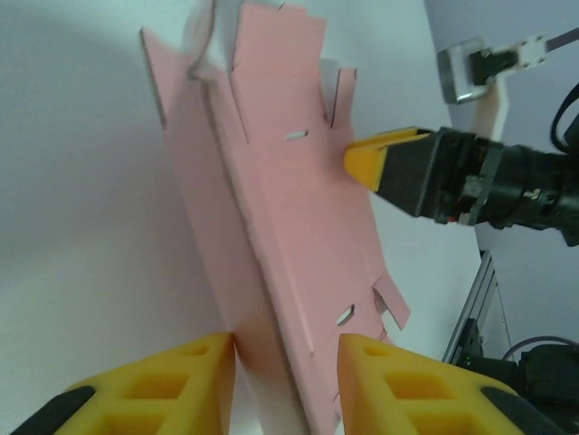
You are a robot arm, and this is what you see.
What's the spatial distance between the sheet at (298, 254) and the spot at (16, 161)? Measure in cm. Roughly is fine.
17 centimeters
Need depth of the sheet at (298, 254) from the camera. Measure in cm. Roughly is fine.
25 centimeters
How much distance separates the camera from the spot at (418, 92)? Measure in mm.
518 millimeters
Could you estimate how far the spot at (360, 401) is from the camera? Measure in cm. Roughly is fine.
6 centimeters
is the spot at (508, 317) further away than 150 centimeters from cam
No
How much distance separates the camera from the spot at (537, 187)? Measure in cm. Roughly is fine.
26 centimeters
